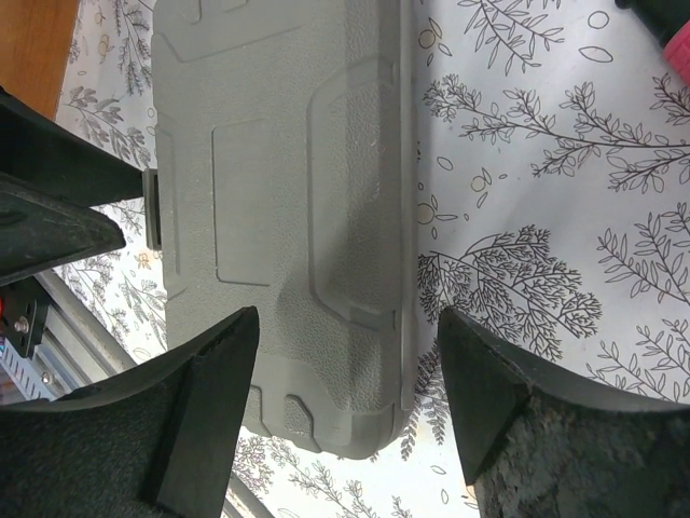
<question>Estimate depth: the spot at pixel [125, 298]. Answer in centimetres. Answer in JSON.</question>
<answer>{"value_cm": 29.9}</answer>
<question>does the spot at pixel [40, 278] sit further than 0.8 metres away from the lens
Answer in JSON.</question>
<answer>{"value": false}</answer>
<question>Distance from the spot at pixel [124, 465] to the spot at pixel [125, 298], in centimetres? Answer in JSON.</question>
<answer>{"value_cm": 26.8}</answer>
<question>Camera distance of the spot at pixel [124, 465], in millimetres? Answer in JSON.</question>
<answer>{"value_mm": 63}</answer>
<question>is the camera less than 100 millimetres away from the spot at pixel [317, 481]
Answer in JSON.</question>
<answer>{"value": false}</answer>
